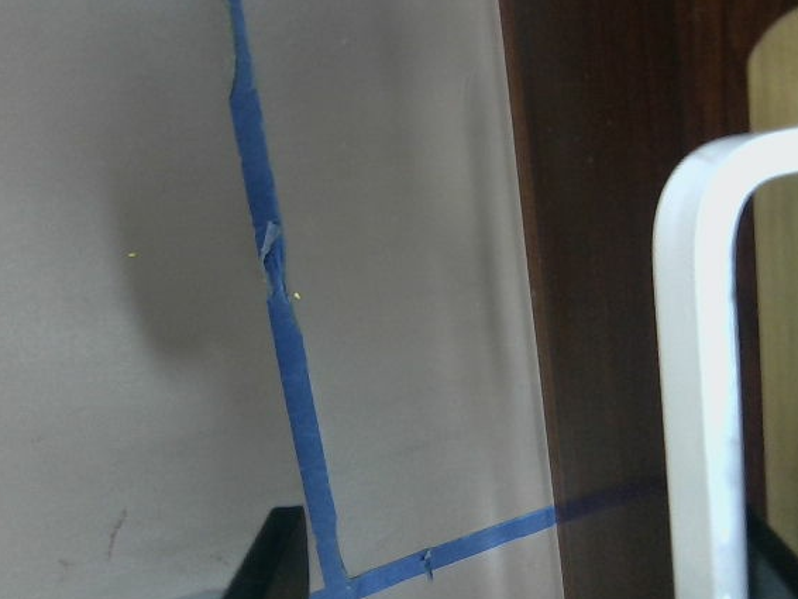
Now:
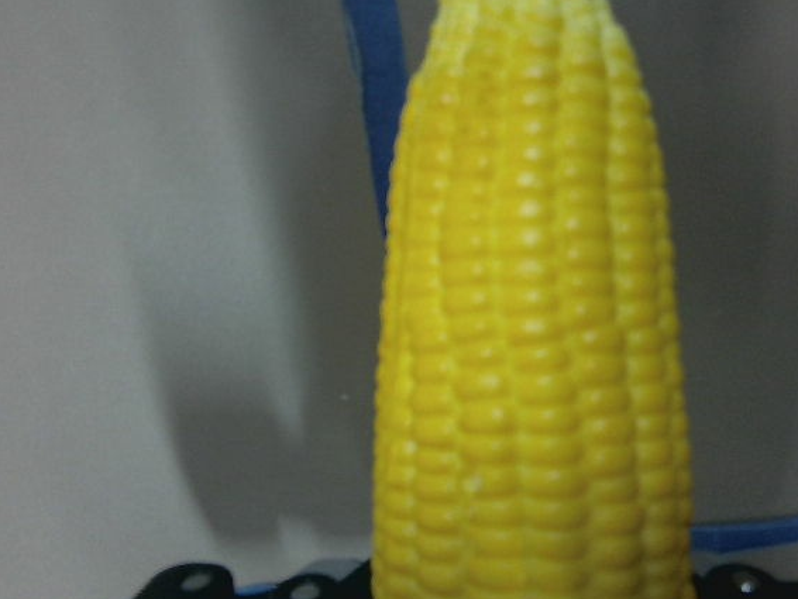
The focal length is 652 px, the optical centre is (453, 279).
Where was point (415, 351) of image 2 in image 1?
out of view
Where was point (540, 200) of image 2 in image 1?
out of view
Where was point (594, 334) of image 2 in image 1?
out of view
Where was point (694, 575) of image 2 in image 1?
on the gripper
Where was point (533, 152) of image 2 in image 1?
out of view
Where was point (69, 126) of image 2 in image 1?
out of view
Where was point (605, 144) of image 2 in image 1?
out of view
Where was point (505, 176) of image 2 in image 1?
out of view
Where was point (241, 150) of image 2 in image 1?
out of view
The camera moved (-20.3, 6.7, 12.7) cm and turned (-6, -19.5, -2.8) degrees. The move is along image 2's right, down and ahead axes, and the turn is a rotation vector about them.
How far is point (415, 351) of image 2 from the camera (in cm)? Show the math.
In image 1: out of view, so can't triangulate
Estimated depth ≈ 9.5 cm
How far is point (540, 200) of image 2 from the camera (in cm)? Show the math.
In image 1: out of view, so can't triangulate
Estimated depth ≈ 9.0 cm
